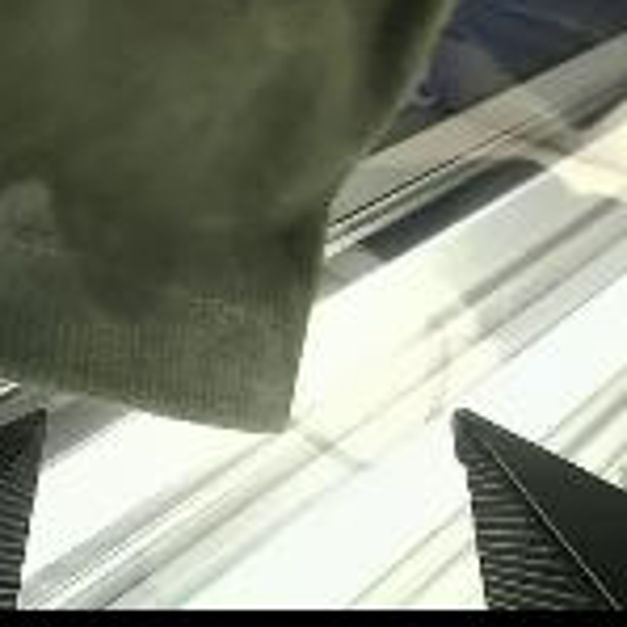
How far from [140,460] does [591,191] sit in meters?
0.17

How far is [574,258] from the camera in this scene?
1.067 ft

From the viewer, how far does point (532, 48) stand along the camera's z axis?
277 mm

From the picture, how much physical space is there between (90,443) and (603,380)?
0.23 m

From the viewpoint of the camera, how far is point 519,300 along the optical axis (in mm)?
308

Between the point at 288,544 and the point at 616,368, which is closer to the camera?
the point at 288,544

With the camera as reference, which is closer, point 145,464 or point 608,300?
point 145,464

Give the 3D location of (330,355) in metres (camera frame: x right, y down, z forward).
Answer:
(0.004, 0.010, 0.246)

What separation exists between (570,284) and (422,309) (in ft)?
0.26

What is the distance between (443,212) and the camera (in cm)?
26.4

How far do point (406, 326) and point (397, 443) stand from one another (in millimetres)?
39

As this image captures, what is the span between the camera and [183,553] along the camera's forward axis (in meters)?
0.23

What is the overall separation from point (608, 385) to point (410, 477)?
0.363 feet

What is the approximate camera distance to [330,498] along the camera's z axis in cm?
27.3

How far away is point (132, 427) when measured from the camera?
0.674 feet

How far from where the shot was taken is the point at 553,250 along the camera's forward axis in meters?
0.31

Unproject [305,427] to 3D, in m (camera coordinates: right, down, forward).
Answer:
(-0.002, 0.028, 0.250)

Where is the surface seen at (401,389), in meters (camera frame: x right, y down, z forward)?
(0.024, 0.020, 0.278)

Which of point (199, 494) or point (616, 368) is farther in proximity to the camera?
point (616, 368)

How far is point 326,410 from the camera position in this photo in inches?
10.02
